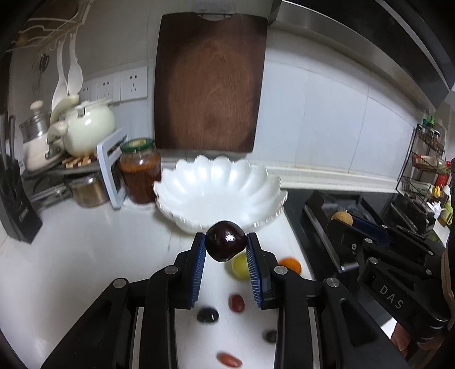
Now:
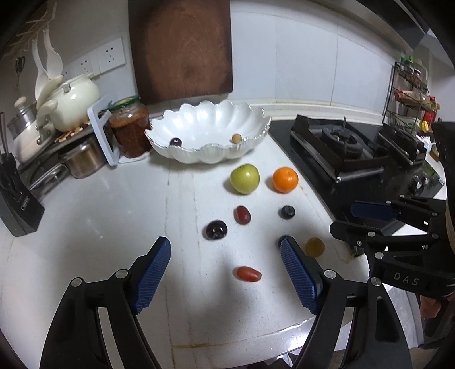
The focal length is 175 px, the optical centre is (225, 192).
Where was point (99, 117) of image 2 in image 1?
[110, 153]
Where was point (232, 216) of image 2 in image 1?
[226, 302]
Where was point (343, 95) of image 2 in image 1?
[362, 162]
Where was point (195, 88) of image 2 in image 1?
[213, 142]
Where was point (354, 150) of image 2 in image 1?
hidden
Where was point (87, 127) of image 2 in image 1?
[95, 161]
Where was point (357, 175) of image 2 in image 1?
hidden
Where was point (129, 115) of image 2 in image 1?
[140, 162]
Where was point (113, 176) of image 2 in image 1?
[115, 218]
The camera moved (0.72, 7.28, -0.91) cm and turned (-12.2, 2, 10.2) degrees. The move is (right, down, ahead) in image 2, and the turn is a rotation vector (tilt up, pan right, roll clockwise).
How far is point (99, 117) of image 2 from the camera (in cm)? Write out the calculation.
Same point in image 1: (110, 153)
Lens distortion: too large to triangulate
Estimated depth ≈ 30.2 cm
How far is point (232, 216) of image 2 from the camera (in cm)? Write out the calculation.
Same point in image 1: (226, 302)
Lens distortion: too large to triangulate
Estimated depth ≈ 26.0 cm
